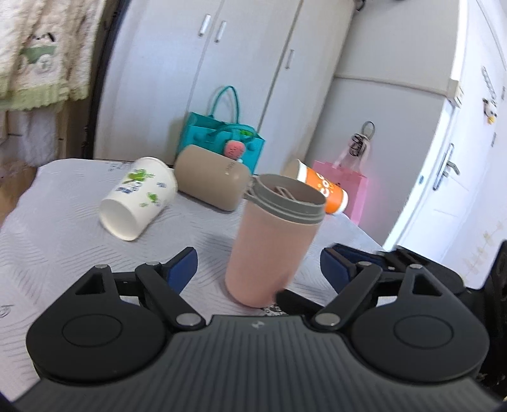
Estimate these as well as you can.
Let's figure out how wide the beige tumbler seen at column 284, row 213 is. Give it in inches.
Around 2.2 in
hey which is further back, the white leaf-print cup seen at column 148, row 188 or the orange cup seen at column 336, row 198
The orange cup
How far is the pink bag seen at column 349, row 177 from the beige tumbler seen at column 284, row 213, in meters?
Around 0.861 m
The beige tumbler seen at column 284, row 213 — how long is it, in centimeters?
Around 11.7 cm
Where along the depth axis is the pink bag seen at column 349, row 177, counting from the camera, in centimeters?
Around 93.3 cm
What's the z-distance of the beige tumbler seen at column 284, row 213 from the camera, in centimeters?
Around 15.7 cm
